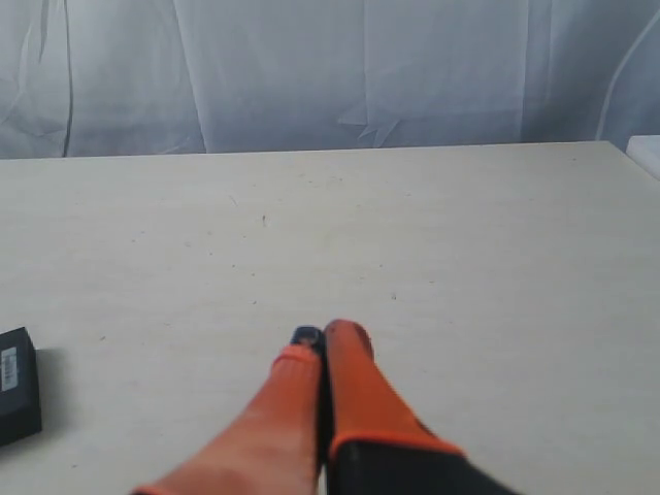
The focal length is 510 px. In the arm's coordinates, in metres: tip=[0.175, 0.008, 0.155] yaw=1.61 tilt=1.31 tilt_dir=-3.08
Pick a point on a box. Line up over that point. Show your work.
Box: pixel (17, 384)
Spot straight below the gripper: below the picture
Error right in the picture ≈ -0.202 m
Error up in the picture ≈ 0.123 m
Picture right, in the arm's axes = (cos(yaw), sin(yaw)) = (cos(1.61), sin(1.61)) = (-0.039, 0.999)
Picture up, in the arm's axes = (-sin(yaw), cos(yaw)) = (-0.999, -0.039)
Move = error right × picture right + error up × picture up = -0.202 × (-0.039, 0.999) + 0.123 × (-0.999, -0.039) = (-0.115, -0.207) m
Target = tip + move = (0.175, 0.008) + (-0.115, -0.207) = (0.060, -0.199) m
Length of the move = √((-0.115)² + (-0.207)²) = 0.237 m
Lined up before the move (within 0.02 m)? 0.237 ≥ 0.02, so no
